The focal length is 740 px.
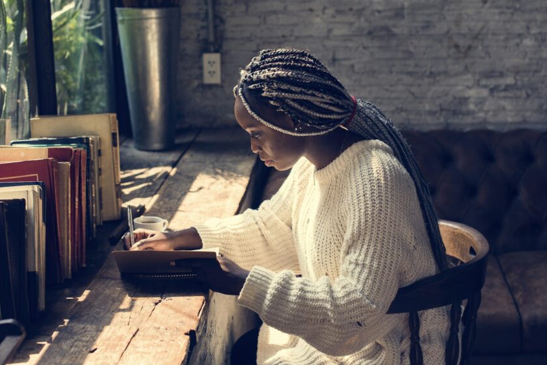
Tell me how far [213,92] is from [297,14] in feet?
1.88

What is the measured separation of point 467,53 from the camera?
357 cm

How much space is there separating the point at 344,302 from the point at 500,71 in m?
2.47

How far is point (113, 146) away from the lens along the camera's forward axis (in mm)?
2206

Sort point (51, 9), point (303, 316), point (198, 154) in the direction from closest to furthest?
point (303, 316) → point (51, 9) → point (198, 154)

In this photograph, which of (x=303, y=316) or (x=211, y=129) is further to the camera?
(x=211, y=129)

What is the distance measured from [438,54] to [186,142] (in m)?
1.29

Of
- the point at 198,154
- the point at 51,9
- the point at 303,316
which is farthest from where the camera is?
the point at 198,154

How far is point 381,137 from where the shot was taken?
5.52 ft

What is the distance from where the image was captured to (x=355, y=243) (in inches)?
58.9

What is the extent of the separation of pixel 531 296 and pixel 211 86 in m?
1.85

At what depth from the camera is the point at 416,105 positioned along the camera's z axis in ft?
12.0

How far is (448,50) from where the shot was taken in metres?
3.58

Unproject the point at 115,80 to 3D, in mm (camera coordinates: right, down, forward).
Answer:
(-783, -503, 3636)

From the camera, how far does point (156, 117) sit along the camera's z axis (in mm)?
3196

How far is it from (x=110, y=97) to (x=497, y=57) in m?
1.89

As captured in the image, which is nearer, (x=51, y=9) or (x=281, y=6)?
(x=51, y=9)

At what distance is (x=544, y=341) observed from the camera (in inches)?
103

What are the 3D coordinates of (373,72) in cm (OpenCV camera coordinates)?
(49, -54, 363)

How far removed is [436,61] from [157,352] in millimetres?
2564

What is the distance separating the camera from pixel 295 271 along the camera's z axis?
2.02 m

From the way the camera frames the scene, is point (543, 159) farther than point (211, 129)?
No

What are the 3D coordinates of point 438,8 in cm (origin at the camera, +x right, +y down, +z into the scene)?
(79, -84, 353)
